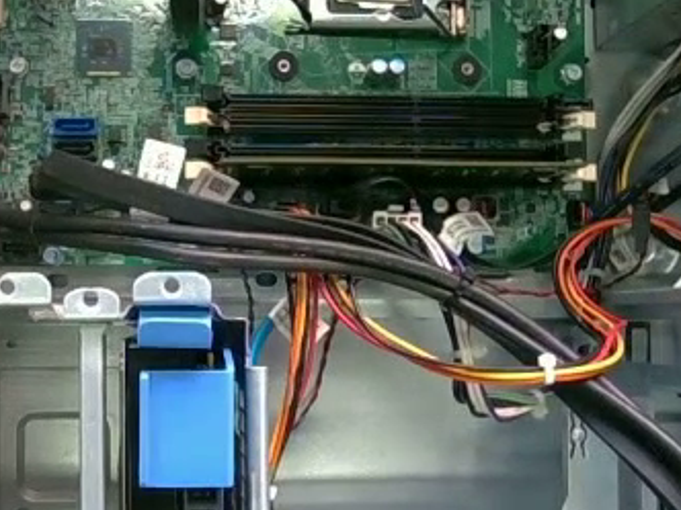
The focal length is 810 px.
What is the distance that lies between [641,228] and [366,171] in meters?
0.101

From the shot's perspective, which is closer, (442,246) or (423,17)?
(442,246)

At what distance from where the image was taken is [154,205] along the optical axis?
0.248 metres

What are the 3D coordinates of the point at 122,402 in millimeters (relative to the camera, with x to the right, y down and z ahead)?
(-51, 34, 182)

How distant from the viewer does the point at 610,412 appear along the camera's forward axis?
0.255 m

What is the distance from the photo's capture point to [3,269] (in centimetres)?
30.8

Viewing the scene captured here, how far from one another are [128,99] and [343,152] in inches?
3.46

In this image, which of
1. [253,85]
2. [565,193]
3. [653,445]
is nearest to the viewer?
[653,445]

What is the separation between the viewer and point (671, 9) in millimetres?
326

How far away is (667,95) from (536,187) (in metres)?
0.060

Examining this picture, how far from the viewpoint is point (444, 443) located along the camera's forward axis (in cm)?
34.9

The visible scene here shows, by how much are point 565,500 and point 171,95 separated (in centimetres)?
21.2

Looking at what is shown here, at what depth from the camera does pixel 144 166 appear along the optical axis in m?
0.251

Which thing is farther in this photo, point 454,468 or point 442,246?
point 454,468

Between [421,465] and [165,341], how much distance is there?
200 millimetres

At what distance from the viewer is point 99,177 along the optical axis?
252 millimetres

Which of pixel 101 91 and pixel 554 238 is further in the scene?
pixel 554 238

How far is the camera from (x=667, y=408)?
35.7cm

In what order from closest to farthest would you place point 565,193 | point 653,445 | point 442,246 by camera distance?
point 653,445
point 442,246
point 565,193

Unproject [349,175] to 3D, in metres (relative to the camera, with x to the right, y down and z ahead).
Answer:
(0.003, -0.030, 0.312)

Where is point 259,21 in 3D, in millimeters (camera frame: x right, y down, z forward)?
(-33, -94, 332)

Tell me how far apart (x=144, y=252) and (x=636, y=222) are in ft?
0.588

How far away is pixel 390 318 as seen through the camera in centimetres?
35.0
